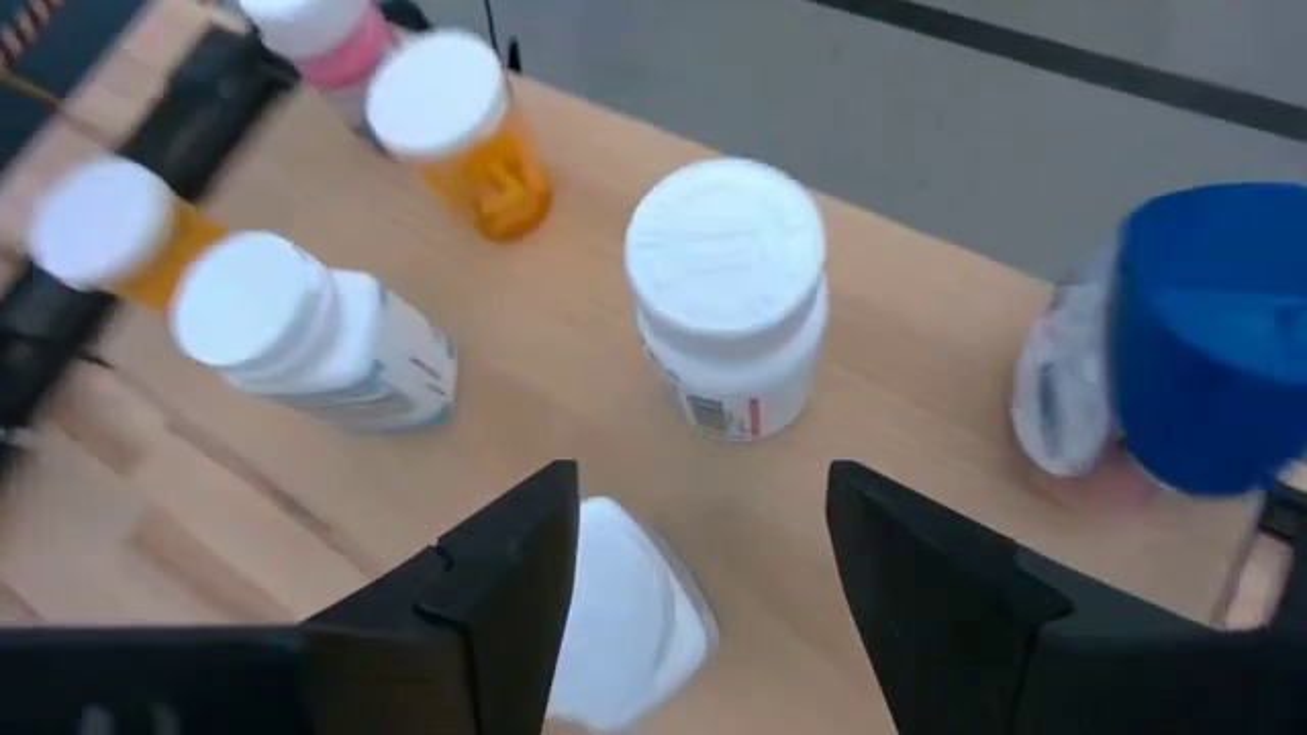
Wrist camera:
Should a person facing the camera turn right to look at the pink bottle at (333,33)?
Yes.
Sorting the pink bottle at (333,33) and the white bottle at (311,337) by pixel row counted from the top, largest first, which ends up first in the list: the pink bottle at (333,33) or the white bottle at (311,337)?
The white bottle.
